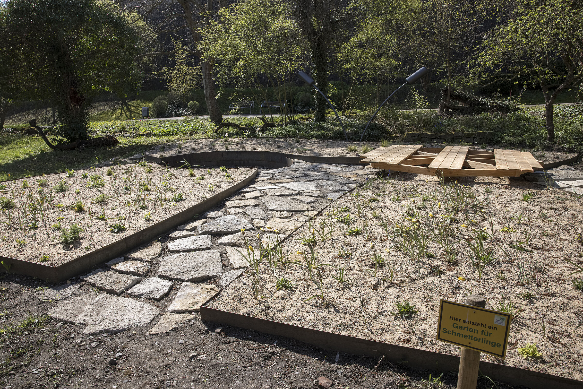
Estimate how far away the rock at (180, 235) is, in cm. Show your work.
Opposite edges: (169, 237), (192, 232)
Real span: about 28.7 cm
Span in the image = sqrt((192 - 169)^2 + (237 - 232)^2) = 24 px
Focal length: about 340 px
Distance from the camera = focal length * real span / span in the image = 340 * 28.7 / 24 = 406.6 cm
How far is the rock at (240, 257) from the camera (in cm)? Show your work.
Opposite edges: (227, 254), (252, 255)
Real span: about 25.9 cm
Span in the image = sqrt((252 - 227)^2 + (255 - 254)^2) = 25 px
Distance from the camera = focal length * real span / span in the image = 340 * 25.9 / 25 = 352.2 cm
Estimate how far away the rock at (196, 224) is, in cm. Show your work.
Opposite edges: (185, 230), (205, 219)
Real span: about 28.4 cm
Span in the image = sqrt((205 - 185)^2 + (230 - 219)^2) = 23 px
Distance from the camera = focal length * real span / span in the image = 340 * 28.4 / 23 = 419.8 cm
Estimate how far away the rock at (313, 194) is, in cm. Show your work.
Opposite edges: (302, 193), (323, 194)
Real span: about 31.1 cm
Span in the image = sqrt((323 - 302)^2 + (194 - 193)^2) = 21 px
Distance from the camera = focal length * real span / span in the image = 340 * 31.1 / 21 = 503.5 cm
